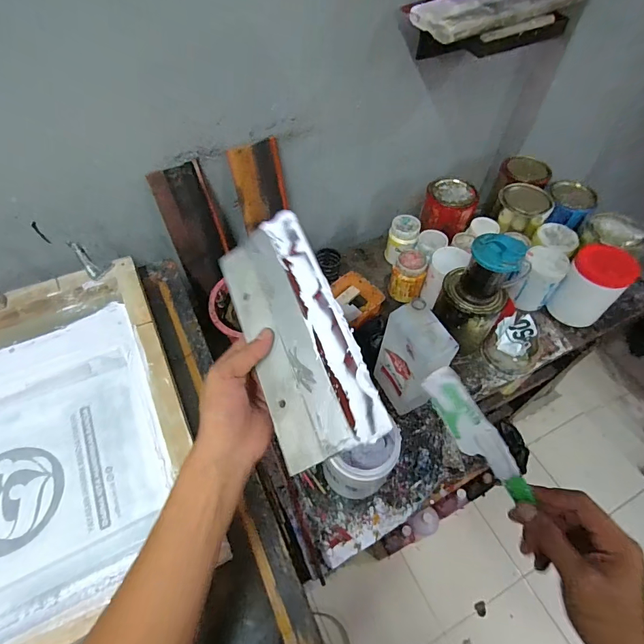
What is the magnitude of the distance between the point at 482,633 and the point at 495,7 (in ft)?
4.896

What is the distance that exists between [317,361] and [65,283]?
0.464m

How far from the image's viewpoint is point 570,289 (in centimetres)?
76.0

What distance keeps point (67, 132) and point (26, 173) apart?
90 millimetres

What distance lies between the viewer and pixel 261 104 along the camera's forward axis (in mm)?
676

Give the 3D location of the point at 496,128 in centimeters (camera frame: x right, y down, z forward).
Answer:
(44.1, -48.9, 98.2)

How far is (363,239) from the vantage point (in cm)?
105.0

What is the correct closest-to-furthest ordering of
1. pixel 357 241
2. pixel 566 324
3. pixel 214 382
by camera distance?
pixel 214 382, pixel 566 324, pixel 357 241

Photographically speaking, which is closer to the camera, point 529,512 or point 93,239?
point 529,512

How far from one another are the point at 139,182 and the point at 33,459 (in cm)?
46.3

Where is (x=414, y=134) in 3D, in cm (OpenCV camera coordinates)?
(20.8, -42.3, 87.8)

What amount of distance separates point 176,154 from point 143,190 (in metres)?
0.090

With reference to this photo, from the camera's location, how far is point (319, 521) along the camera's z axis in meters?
0.581

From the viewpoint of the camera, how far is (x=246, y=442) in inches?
13.29

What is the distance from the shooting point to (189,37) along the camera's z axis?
604mm

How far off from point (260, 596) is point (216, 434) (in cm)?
21.8

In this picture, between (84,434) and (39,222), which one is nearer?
(84,434)

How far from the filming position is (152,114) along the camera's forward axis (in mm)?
635

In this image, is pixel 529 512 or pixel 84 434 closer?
pixel 529 512

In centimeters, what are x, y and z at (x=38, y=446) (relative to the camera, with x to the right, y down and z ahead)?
(-35.4, 15.6, 48.6)

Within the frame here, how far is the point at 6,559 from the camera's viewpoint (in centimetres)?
41.7

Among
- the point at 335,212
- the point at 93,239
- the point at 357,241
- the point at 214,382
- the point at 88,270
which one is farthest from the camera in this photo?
the point at 357,241

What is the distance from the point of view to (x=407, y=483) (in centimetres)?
61.9
